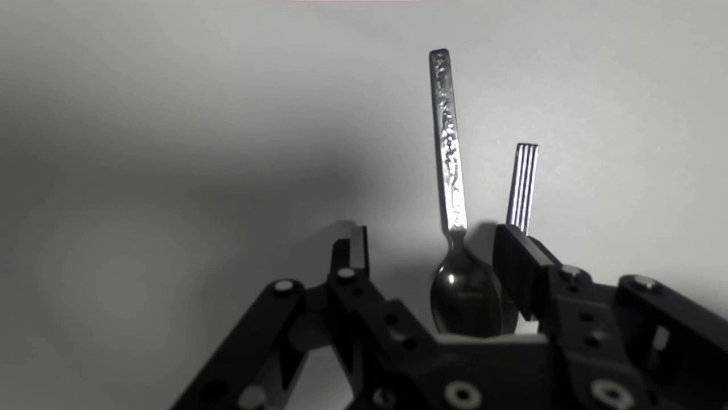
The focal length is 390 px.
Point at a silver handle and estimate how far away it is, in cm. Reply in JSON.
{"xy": [441, 72], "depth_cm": 16.5}
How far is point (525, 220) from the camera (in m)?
0.17
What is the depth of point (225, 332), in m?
0.18
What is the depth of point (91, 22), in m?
0.17
